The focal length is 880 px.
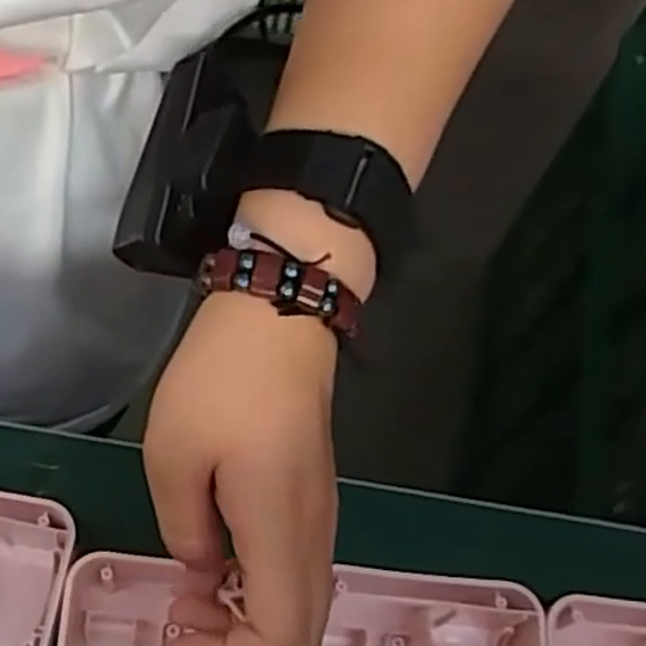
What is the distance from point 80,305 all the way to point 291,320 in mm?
154

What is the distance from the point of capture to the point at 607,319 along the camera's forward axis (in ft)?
2.868

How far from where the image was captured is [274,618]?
245mm

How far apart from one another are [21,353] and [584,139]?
84.6 centimetres

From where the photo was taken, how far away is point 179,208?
0.296 metres

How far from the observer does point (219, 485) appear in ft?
0.837

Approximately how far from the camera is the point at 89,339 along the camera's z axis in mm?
413

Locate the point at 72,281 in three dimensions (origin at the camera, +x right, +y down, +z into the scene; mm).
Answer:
(-108, -18, 370)

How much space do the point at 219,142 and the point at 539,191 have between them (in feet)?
3.063

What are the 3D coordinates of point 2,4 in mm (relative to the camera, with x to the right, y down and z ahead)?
(-79, -76, 217)

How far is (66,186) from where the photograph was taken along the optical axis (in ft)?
1.126

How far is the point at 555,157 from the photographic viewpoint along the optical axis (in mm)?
1159

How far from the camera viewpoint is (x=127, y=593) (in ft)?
1.192

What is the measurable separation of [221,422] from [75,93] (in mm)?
151

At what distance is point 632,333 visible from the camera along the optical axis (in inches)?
32.70

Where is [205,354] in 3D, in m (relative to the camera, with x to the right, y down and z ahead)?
(-0.037, 0.010, 0.268)
